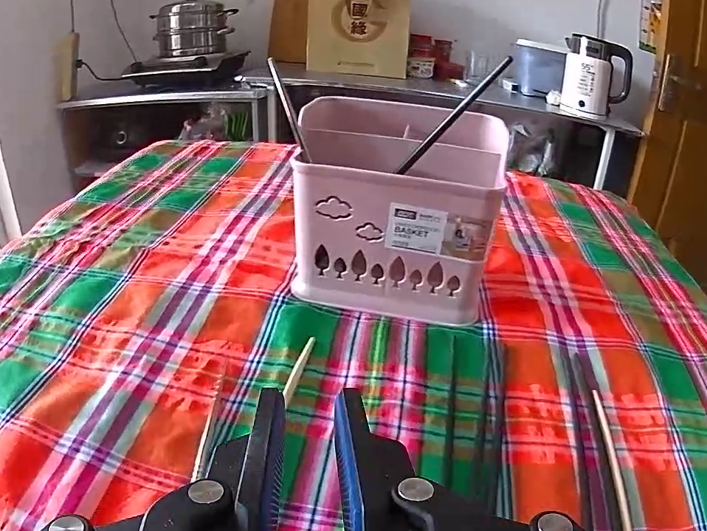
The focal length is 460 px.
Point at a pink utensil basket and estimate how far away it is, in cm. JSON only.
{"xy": [398, 230], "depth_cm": 30.0}
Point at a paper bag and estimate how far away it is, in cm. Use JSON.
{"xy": [357, 26], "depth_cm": 120.0}
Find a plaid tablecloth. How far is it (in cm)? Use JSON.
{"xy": [88, 311], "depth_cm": 32.9}
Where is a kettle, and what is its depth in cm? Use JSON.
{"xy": [597, 74], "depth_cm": 95.2}
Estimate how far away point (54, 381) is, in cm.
27.1
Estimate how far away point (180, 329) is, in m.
0.32
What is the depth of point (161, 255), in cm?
39.5
